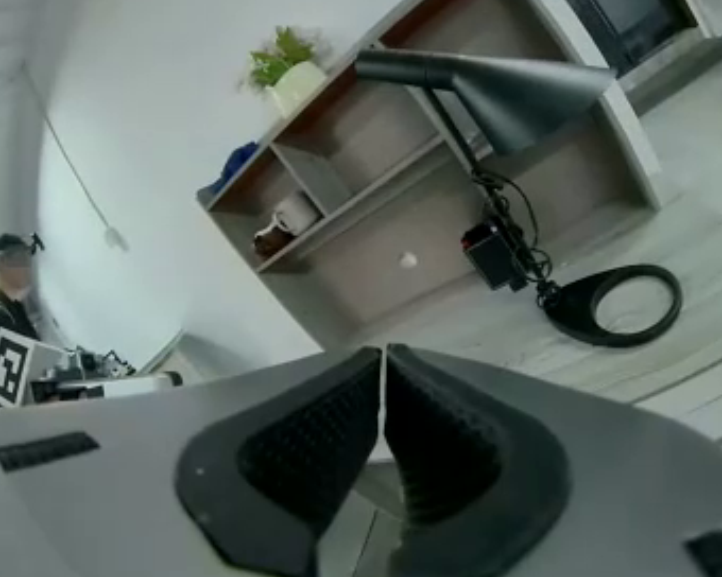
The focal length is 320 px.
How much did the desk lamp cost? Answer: Can't tell from the photo
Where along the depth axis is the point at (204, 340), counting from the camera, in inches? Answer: 54.3
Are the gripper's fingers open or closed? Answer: Closed, or nearly so
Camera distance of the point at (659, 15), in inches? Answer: 58.8
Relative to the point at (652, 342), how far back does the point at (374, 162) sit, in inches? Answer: 15.5
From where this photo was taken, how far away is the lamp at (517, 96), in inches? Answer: 9.7
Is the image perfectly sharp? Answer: No, it's somewhat soft and blurry
